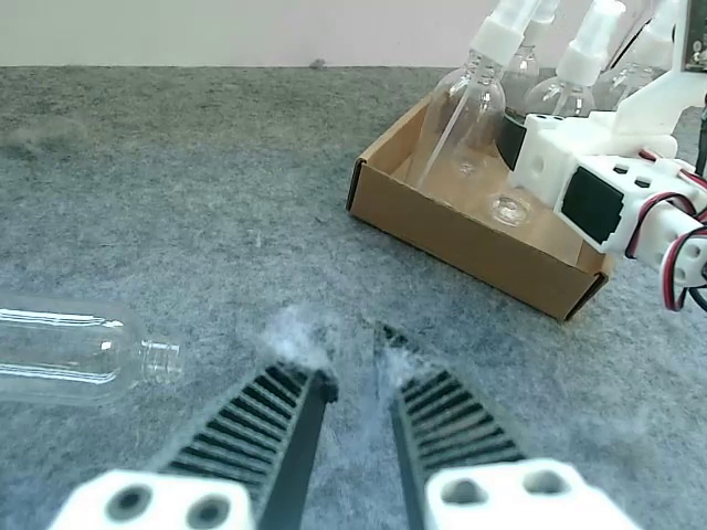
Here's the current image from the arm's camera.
**Is the surface at [581, 30] further away from the camera than the surface at [117, 332]? Return a boolean.**
true

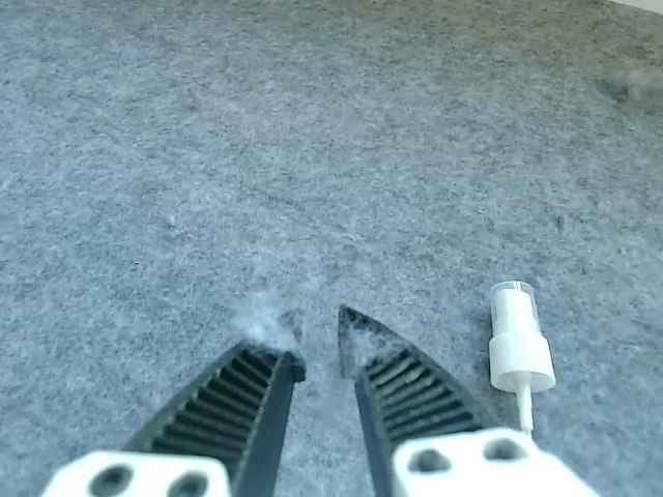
**Is the surface at [602, 114] further away from the camera than the surface at [60, 401]? Return a boolean.**
true

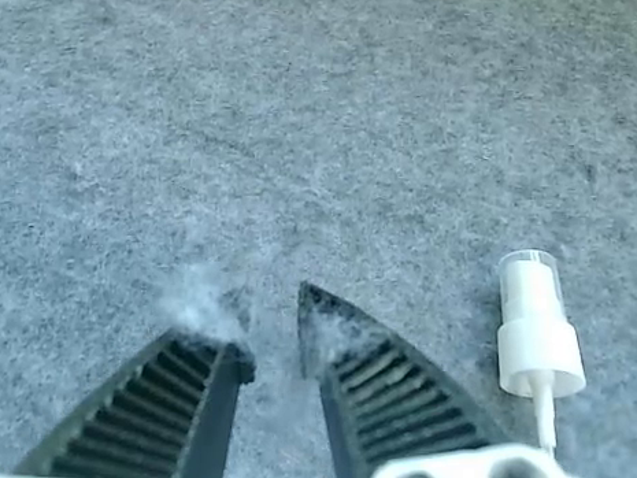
**Is the surface at [236, 107] further away from the camera than the surface at [0, 249]? Return a boolean.**
true

